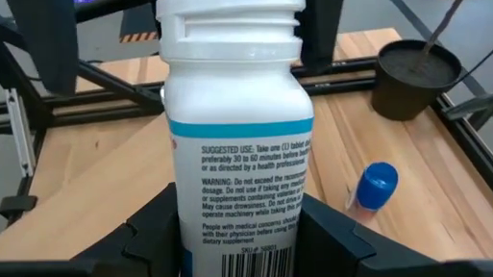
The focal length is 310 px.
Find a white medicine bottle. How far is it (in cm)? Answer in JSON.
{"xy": [240, 114], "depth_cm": 7.2}
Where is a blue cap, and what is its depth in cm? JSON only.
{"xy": [377, 184], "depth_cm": 38.0}
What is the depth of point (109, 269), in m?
0.041
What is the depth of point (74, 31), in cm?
8.4
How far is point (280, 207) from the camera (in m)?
0.081
